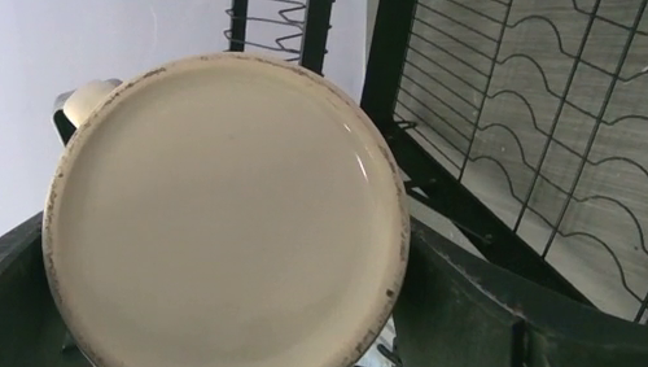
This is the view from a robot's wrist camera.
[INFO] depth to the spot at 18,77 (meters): 0.72
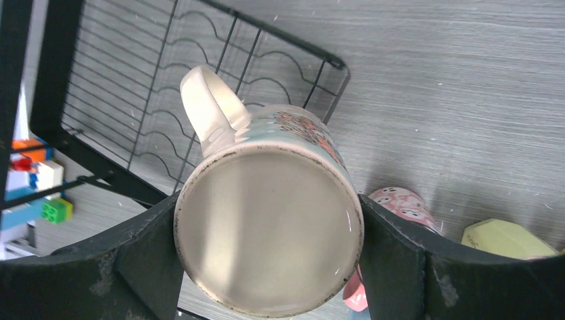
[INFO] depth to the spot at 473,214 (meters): 0.35
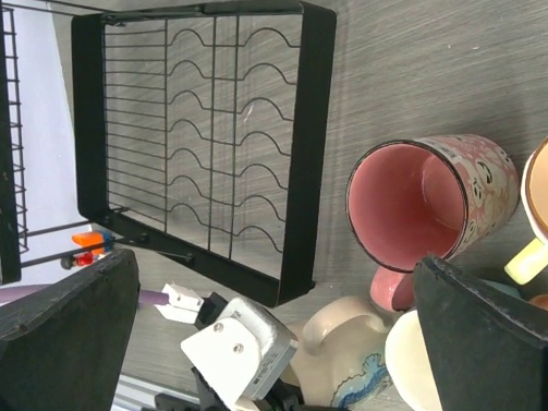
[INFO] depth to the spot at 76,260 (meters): 0.75
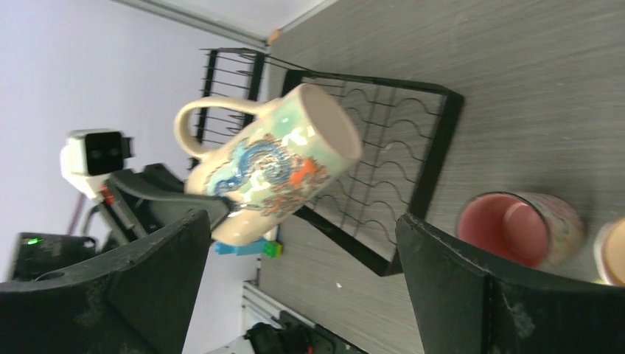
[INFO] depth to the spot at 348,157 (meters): 0.23
